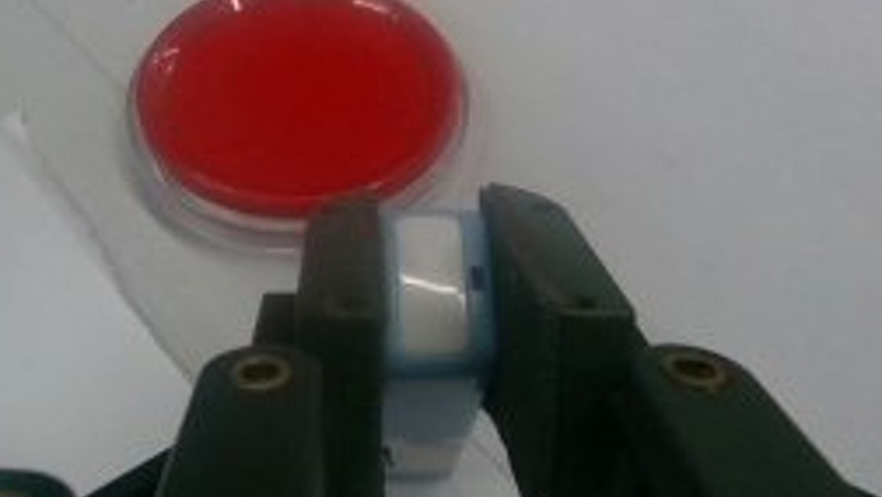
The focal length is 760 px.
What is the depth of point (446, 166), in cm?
17.7
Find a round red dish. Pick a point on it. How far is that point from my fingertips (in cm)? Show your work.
Where the fingertips would meet: pixel (422, 253), depth ≈ 11.2 cm
Round red dish: pixel (295, 82), depth ≈ 18.2 cm
Ahead = object depth − fingertip depth = 18.2 − 11.2 = 7.0 cm
Right of the fingertips ≈ -2.5 cm
Down from the fingertips ≈ -3.7 cm
Straight-line distance = √(ahead² + right² + down²) = √(7.0² + (-2.5)² + (-3.7)²) = 8.3 cm
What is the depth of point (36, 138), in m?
0.187
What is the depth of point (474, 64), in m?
0.205
